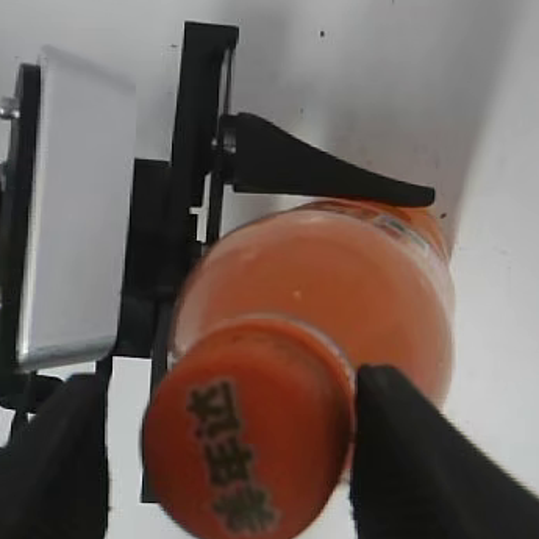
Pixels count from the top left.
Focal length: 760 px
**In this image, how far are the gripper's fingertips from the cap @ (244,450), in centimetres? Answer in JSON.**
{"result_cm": 1.8}

